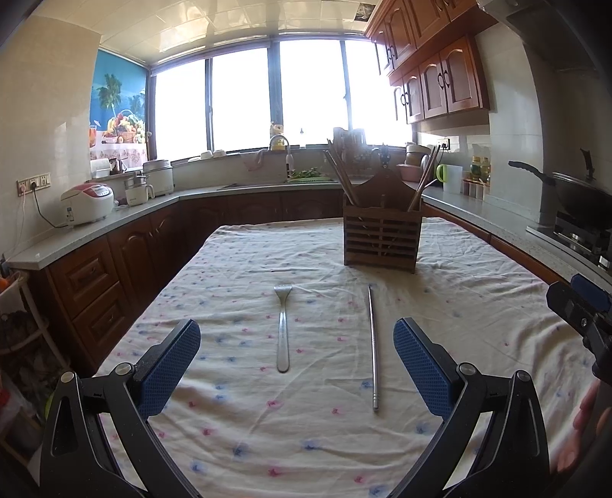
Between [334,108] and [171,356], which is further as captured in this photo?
[334,108]

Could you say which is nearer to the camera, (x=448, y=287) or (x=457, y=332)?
(x=457, y=332)

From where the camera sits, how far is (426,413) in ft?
0.49

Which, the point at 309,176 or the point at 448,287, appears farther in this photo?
the point at 309,176

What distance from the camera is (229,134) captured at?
1976 millimetres

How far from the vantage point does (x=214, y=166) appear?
6.214 feet

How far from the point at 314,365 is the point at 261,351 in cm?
6.2

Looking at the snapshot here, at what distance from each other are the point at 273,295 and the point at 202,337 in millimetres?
130

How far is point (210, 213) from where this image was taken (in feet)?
4.86

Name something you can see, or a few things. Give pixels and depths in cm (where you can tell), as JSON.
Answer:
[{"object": "slatted wooden utensil holder", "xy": [380, 239], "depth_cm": 40.6}, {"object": "metal fork", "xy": [282, 329], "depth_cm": 28.3}, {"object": "rice cooker", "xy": [87, 203]}, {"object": "stove", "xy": [571, 240]}, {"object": "long metal chopstick", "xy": [374, 344], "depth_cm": 24.3}, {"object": "flowered tablecloth", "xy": [306, 440], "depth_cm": 14.5}]

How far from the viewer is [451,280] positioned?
1.174ft

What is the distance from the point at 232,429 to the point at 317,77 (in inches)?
93.80

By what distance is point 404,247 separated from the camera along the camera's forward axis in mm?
392

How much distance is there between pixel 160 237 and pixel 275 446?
1372mm

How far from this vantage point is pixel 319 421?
6.38 inches

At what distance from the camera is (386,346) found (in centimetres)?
24.0

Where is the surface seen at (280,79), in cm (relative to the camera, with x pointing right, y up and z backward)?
(-12.8, 158.4, -175.3)

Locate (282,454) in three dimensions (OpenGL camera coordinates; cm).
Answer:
(-0.9, -15.6, -13.2)
